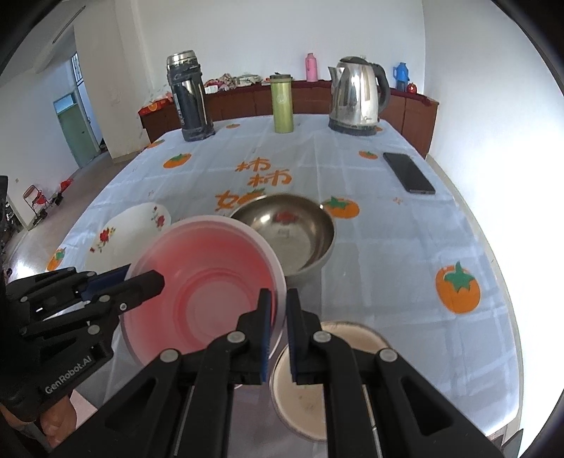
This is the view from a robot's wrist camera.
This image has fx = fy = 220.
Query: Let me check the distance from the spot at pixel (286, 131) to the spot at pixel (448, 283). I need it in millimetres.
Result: 574 millimetres
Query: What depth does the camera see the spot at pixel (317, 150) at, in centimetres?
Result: 49.2 centimetres
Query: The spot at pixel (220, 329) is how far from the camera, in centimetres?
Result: 15.5 centimetres
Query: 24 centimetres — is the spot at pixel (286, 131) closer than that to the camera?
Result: no
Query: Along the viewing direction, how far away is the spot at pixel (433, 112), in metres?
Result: 1.546 metres
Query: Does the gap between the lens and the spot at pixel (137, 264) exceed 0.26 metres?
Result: no
